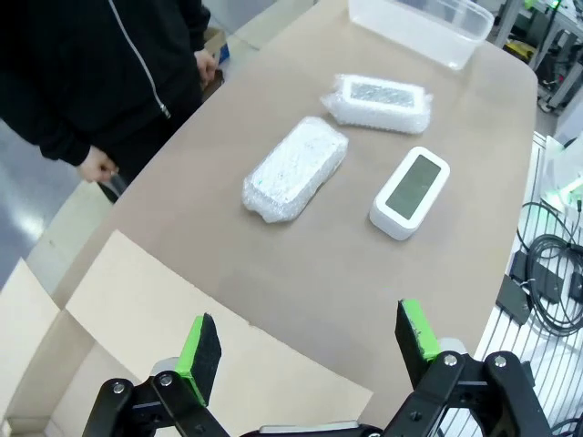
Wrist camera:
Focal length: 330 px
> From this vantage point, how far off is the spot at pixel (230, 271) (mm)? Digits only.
451
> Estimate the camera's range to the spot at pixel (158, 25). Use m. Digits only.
0.499
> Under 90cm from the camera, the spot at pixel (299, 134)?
yes
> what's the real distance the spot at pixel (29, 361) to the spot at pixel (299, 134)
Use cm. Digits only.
49.4
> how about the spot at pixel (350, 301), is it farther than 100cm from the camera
no
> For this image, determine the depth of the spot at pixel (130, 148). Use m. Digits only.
0.654
